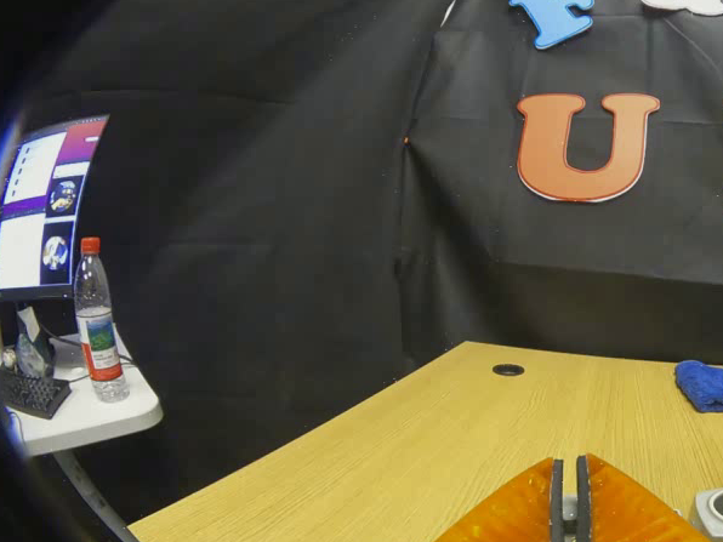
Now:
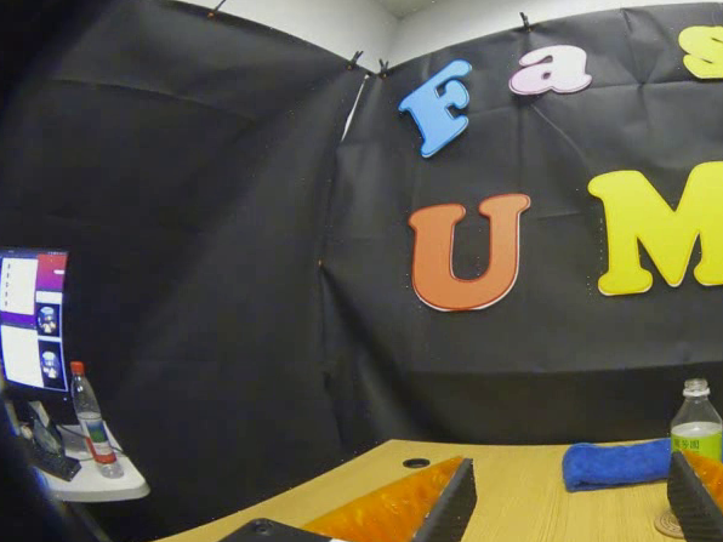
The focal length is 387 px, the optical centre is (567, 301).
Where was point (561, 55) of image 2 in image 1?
out of view
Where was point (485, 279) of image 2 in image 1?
[604, 172]
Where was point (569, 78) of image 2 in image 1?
[704, 2]
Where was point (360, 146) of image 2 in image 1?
[462, 33]
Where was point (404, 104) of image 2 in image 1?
[516, 0]
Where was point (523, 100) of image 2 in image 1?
[654, 12]
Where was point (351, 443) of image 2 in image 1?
[415, 342]
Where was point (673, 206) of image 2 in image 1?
out of view
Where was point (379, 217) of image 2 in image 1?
[481, 100]
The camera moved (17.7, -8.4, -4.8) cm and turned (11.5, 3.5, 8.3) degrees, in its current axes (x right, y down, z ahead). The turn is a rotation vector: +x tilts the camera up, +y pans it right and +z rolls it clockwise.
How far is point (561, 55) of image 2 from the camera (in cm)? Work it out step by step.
In image 1: out of view, so can't triangulate
Estimated depth ~ 89.2 cm
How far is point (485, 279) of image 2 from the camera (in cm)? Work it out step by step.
In image 1: (604, 172)
Lens distortion: too large to triangulate
Estimated depth ~ 83.2 cm
